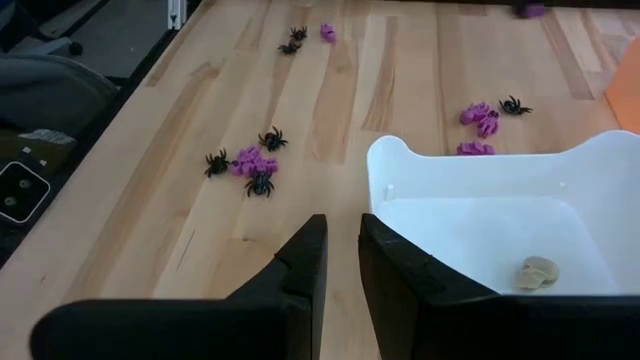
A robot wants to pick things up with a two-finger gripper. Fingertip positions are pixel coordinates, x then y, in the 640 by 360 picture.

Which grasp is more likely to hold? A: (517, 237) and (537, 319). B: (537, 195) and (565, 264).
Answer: A

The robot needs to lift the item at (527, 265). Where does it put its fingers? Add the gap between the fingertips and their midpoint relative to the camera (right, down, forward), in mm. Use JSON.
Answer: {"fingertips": [[508, 252], [557, 302]], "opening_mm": 45, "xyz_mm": [161, 72, 242]}

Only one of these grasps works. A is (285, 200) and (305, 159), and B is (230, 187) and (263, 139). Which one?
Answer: B

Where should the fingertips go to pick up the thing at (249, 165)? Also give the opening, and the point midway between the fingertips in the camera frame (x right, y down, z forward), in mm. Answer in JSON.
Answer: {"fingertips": [[229, 187], [264, 140]], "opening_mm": 65, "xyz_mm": [-69, -18, 323]}

